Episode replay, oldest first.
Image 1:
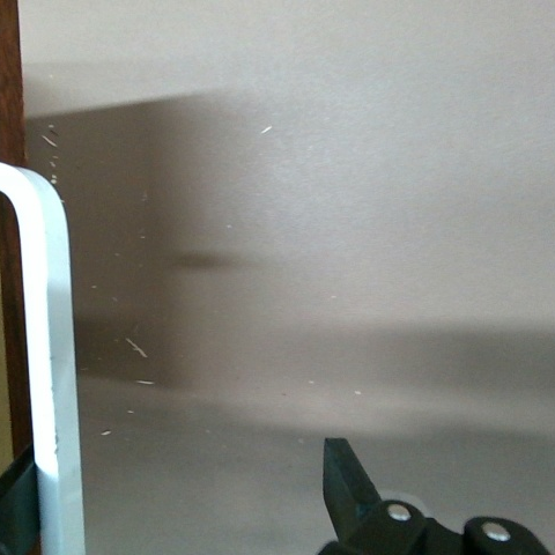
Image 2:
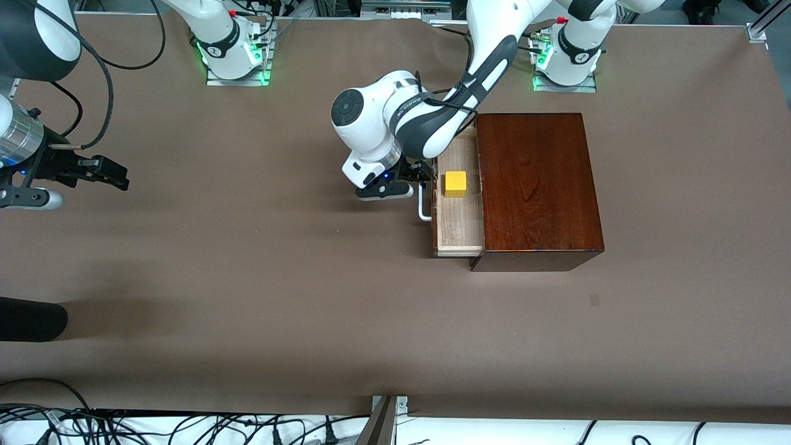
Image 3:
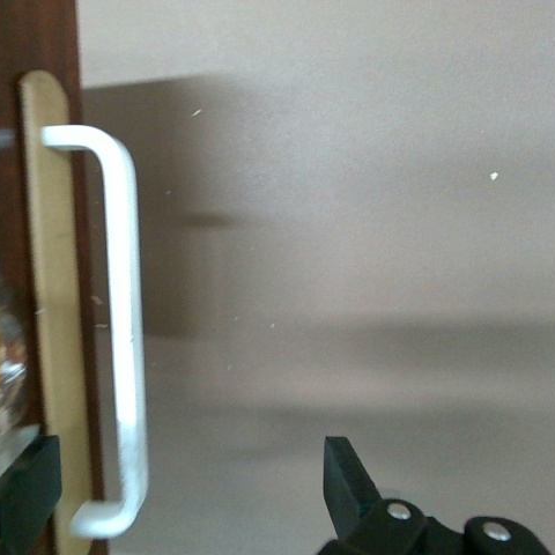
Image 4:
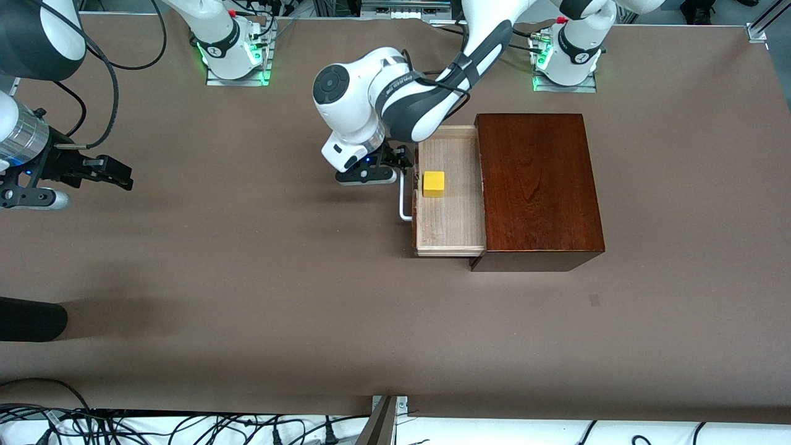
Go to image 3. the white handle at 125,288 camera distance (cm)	17
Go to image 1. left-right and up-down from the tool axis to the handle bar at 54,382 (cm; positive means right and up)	-3, 4
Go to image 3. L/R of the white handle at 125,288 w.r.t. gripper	left
